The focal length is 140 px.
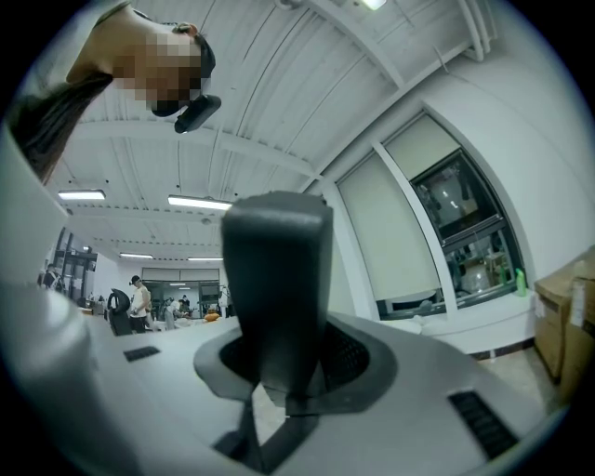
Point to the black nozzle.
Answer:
[276,278]

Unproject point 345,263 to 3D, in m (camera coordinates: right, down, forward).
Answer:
(0.601, 0.310, 1.739)

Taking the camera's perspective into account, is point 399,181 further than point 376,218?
No

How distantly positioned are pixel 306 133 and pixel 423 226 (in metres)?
1.749

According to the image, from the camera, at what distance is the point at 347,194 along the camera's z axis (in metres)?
1.967

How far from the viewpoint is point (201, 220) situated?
7.569ft

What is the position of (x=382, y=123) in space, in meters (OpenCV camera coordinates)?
(1.045, -1.452, 1.291)

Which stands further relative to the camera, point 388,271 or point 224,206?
point 224,206

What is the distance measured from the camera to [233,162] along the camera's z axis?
177.5 centimetres

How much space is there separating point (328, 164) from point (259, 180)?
3.802 ft

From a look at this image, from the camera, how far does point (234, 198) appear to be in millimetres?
2486

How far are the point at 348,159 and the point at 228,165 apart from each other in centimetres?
172.8

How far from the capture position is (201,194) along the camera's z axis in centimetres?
215.1

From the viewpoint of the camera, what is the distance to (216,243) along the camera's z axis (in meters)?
3.996

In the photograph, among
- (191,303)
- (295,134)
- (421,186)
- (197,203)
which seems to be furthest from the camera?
(191,303)

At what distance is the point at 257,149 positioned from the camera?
1.571 m

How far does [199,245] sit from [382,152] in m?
4.926

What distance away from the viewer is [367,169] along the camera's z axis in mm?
1687
